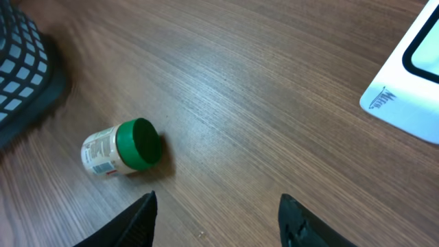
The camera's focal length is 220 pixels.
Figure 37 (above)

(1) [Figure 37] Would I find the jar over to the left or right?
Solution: left
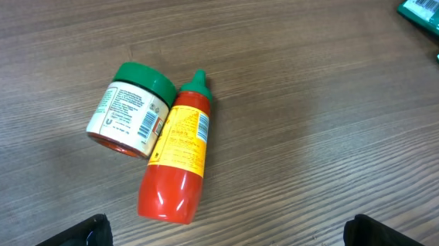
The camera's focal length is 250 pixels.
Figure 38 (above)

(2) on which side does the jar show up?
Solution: left
